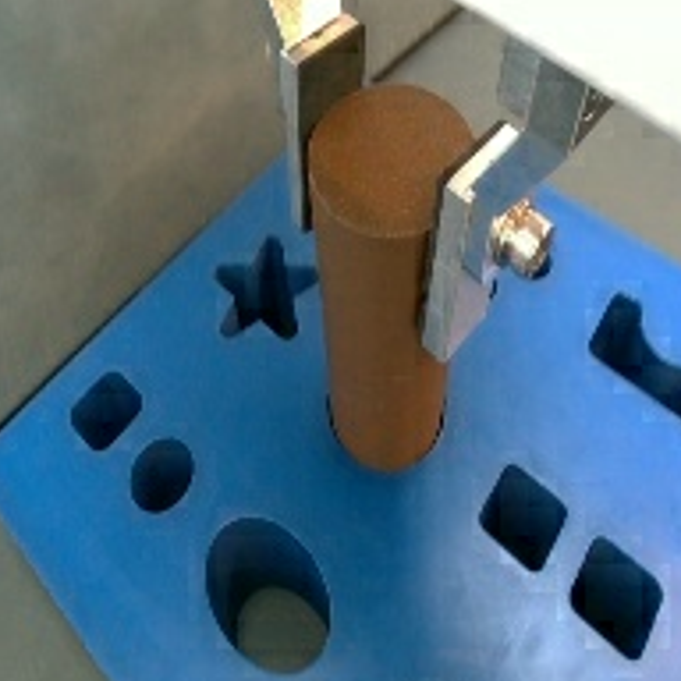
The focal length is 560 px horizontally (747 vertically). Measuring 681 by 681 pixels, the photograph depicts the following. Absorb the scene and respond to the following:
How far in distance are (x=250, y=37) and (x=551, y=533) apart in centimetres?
26.4

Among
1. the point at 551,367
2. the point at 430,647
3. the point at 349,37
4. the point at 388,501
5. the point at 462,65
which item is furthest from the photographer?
the point at 462,65

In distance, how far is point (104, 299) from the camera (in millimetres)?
282

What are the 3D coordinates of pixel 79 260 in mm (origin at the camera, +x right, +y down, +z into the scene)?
(-129, -30, 278)

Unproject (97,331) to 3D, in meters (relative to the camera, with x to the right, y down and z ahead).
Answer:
(-0.122, -0.003, 0.280)

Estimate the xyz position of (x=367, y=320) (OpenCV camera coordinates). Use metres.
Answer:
(0.007, -0.004, 0.142)

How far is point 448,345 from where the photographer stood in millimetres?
133

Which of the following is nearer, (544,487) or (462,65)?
(544,487)

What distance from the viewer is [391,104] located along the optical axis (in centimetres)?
14.1

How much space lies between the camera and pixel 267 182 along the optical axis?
26.6 centimetres

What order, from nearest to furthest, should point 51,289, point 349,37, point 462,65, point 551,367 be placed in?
point 349,37 → point 551,367 → point 51,289 → point 462,65

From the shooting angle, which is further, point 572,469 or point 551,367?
point 551,367

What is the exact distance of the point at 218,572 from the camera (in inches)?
7.38

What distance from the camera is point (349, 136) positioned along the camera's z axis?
137 millimetres

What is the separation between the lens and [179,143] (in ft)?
1.003

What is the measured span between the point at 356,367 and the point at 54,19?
22.4 centimetres

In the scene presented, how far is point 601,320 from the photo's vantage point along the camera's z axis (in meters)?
0.223

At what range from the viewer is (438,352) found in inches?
5.34

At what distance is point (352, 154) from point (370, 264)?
21 millimetres

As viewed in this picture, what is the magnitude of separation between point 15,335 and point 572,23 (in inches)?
10.38

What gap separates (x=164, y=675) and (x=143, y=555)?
0.031 meters

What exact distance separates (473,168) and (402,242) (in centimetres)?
2.0
